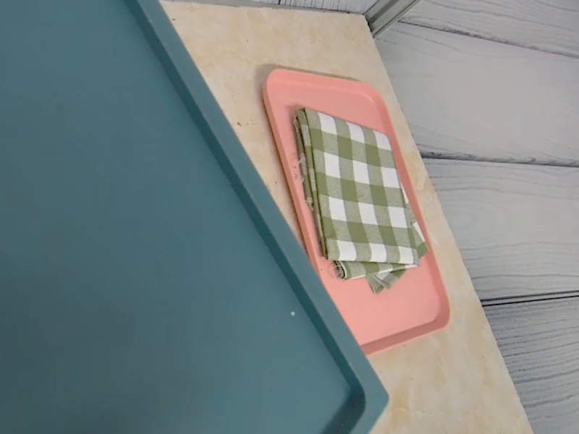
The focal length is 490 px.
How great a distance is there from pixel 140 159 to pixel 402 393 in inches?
19.17

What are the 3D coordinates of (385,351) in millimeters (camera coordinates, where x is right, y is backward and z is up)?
(98, -561, -140)

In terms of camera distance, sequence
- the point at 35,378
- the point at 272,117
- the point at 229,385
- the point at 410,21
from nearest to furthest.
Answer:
the point at 35,378 → the point at 229,385 → the point at 272,117 → the point at 410,21

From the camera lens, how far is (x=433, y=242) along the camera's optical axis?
0.707 meters

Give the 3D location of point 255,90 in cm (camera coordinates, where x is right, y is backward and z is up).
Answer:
(-4.2, -55.0, 12.7)

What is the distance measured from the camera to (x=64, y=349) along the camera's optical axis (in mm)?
107

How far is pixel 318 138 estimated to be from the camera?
1.861 feet

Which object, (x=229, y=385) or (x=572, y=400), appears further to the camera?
(x=572, y=400)

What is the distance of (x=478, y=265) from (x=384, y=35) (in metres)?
0.350

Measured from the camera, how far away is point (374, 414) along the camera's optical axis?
0.168m

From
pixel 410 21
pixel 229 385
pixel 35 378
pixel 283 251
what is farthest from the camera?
pixel 410 21

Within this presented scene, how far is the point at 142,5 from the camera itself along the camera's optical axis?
0.525 feet

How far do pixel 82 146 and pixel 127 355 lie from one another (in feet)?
0.187

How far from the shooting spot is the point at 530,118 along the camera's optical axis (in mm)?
733

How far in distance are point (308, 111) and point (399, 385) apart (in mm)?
298

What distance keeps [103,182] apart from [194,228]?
0.031 m

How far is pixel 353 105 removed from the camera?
0.657m

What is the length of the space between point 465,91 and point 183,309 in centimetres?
71.0

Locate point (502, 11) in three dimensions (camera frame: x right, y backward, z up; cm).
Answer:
(25.5, -73.5, 24.1)

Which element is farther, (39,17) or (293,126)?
(293,126)

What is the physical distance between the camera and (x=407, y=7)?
2.525 feet

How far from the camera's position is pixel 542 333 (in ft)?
2.488

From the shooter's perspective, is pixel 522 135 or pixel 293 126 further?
pixel 522 135
